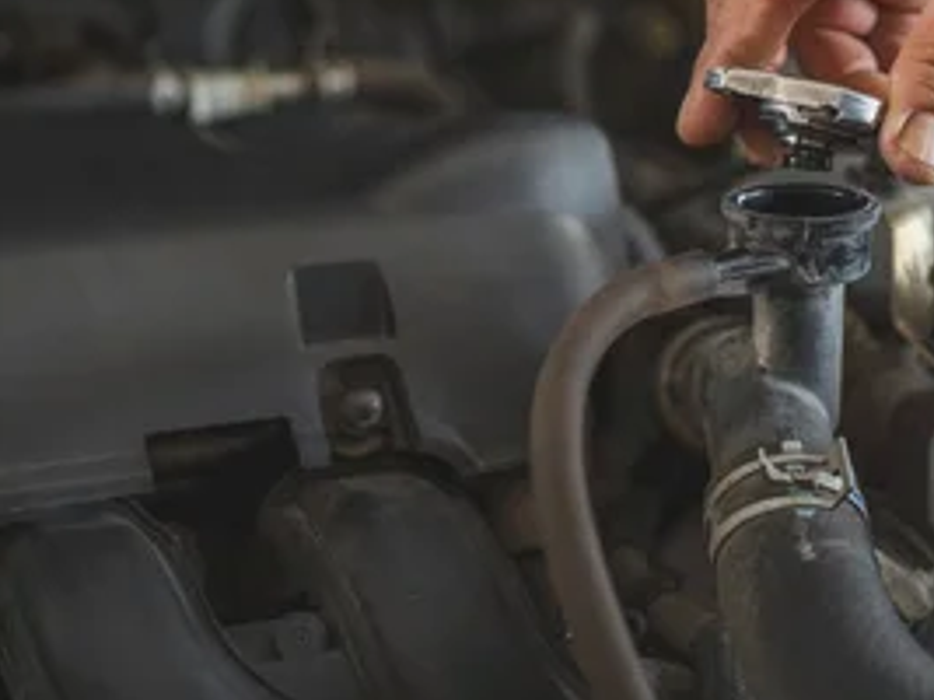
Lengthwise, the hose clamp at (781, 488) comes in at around 4.3 cm.
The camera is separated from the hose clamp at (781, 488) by 79.7 cm.
